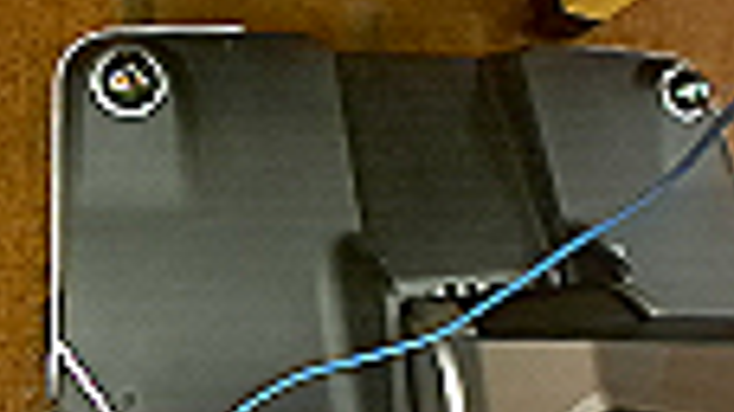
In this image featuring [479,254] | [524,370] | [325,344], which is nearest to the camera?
[524,370]

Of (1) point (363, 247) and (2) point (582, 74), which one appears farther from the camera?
(2) point (582, 74)

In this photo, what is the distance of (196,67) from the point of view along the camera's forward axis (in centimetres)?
46.4

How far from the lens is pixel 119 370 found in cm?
38.3

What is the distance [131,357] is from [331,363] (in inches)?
5.42

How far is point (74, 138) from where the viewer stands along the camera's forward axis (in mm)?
416

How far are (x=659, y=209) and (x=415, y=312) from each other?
31.4 centimetres

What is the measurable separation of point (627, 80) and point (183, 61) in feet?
1.47

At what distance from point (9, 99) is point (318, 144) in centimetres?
44.0

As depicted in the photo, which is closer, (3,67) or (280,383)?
(280,383)

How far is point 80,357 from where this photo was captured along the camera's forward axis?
378 millimetres

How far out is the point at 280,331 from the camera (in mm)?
417

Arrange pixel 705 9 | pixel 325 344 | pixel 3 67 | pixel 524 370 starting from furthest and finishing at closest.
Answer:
pixel 705 9
pixel 3 67
pixel 325 344
pixel 524 370

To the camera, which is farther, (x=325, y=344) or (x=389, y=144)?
(x=389, y=144)

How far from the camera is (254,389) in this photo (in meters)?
0.40

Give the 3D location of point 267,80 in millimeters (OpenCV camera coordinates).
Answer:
(-84, -105, 481)

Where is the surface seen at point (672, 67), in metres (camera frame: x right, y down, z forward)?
(0.315, -0.144, 0.641)

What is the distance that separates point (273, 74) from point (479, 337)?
271 mm

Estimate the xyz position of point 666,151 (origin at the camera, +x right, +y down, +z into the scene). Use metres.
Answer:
(0.295, -0.054, 0.613)

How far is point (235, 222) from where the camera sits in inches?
17.16

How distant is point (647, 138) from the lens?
61.1cm

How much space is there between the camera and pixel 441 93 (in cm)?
56.7

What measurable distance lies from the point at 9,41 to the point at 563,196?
655 mm
